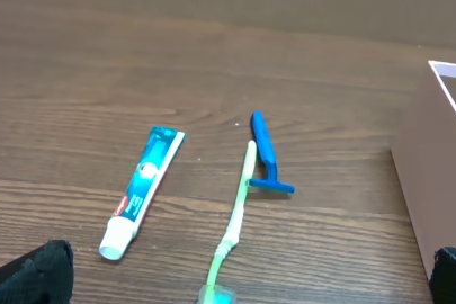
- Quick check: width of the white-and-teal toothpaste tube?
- Roughly 2.1 cm.
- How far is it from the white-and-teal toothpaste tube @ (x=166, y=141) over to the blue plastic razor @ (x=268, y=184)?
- I get 10.5 cm.
